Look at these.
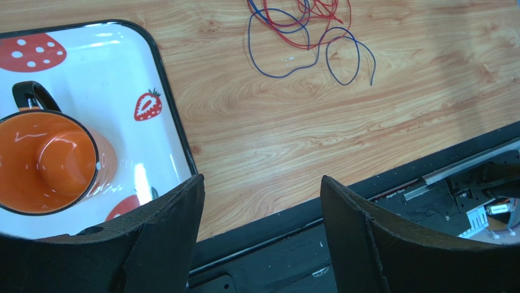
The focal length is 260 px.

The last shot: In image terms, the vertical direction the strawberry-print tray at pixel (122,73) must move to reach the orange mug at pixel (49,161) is down.
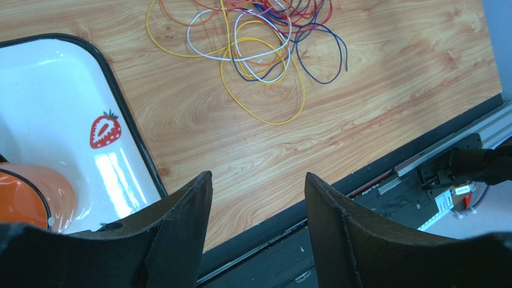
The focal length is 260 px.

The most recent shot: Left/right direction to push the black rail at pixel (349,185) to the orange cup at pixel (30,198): left.
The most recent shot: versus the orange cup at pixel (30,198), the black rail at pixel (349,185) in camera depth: farther
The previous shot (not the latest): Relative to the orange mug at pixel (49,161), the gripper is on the right.
